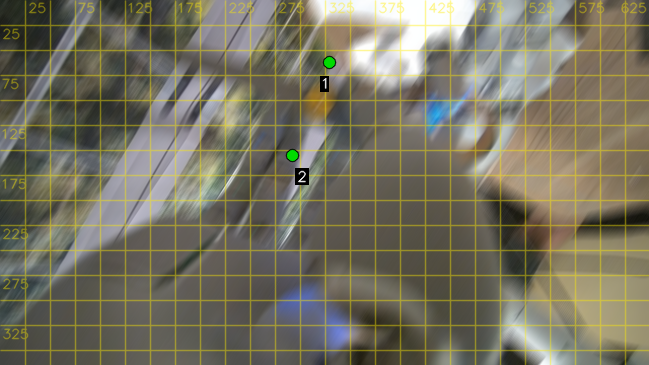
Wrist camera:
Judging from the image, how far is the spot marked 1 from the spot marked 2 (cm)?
65.5
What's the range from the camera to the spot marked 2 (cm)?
12.8
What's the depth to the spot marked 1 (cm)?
68.6
